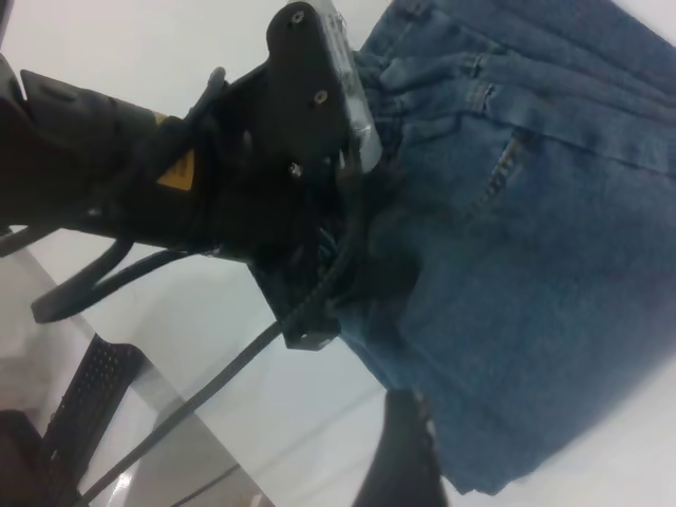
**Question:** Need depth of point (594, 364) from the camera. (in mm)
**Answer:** Roughly 298 mm

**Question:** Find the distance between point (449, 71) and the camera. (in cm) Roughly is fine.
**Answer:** Roughly 36 cm

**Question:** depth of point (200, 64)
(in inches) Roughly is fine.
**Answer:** Roughly 21 in

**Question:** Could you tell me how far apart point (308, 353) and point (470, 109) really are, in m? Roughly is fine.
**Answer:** Roughly 0.19 m

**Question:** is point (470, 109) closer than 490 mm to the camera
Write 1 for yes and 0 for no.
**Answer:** 1

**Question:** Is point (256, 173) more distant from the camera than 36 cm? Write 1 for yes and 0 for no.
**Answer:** 0

